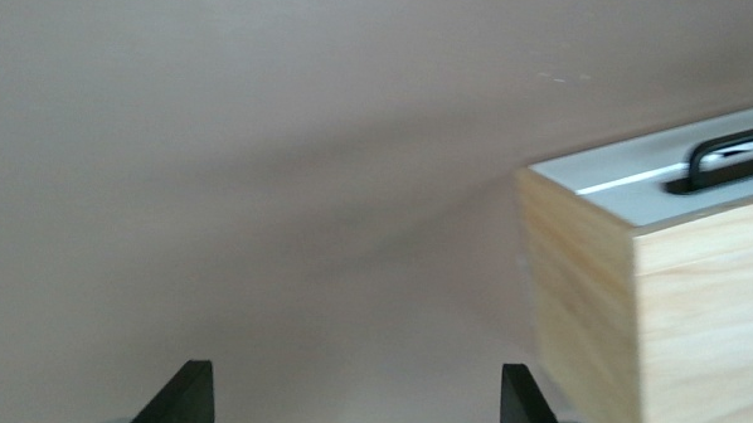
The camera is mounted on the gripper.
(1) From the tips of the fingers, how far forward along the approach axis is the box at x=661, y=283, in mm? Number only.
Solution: 196
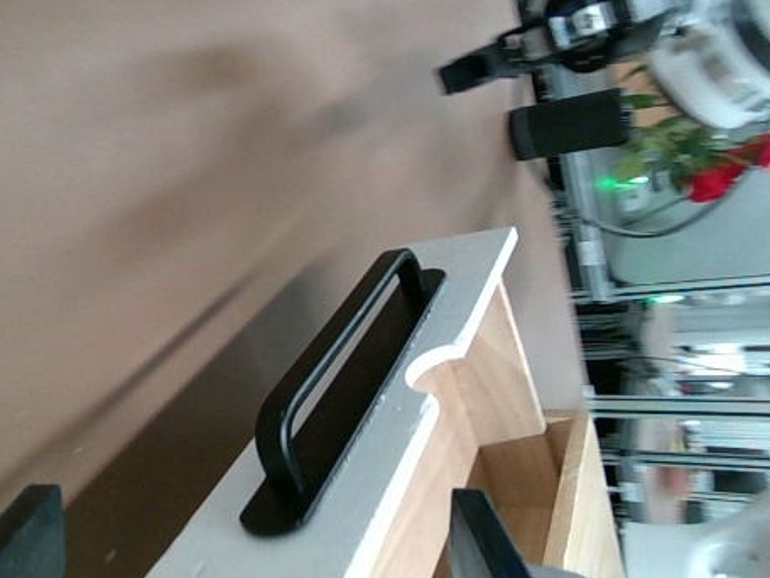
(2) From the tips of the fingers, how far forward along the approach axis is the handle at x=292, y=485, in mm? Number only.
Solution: 55
